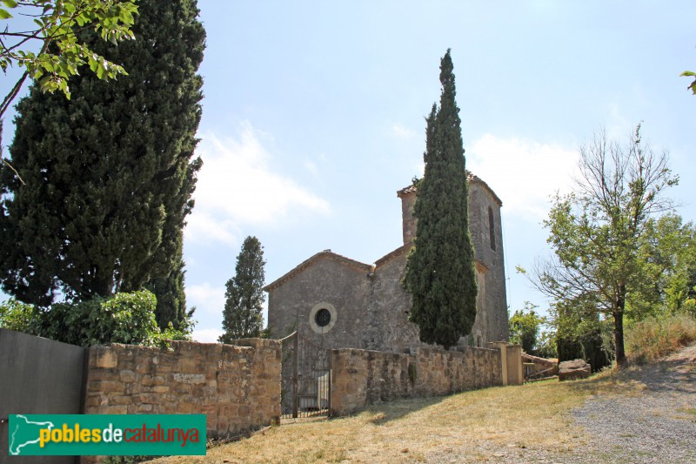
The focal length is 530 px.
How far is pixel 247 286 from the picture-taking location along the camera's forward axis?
1061 inches

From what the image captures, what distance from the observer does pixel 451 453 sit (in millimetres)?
6891

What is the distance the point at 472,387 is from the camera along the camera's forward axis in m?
16.6

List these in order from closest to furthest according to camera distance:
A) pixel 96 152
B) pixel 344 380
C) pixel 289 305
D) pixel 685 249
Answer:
pixel 96 152 → pixel 344 380 → pixel 685 249 → pixel 289 305

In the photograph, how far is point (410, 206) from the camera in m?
26.5

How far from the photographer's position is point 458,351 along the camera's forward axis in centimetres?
1677

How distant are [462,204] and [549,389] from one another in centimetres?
715

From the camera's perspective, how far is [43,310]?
8.60 m

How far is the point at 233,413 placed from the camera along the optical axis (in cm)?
902

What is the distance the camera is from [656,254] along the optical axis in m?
15.0

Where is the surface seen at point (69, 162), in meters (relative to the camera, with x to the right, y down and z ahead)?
(-4.84, -1.21, 9.12)

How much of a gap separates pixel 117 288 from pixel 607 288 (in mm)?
12884

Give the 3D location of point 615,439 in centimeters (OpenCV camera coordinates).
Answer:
(356, 275, 698)

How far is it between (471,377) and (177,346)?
11.1 metres

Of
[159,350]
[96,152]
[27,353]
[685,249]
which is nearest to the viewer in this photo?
[27,353]

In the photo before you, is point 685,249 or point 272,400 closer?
point 272,400

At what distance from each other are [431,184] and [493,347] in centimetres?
673

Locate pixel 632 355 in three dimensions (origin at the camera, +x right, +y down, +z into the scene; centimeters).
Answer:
(795, 346, 1470)

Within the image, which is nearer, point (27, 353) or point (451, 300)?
point (27, 353)

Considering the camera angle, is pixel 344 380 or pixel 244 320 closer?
pixel 344 380

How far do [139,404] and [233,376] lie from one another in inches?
78.9

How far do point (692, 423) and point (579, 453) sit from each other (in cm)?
256

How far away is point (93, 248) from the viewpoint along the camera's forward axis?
29.1ft
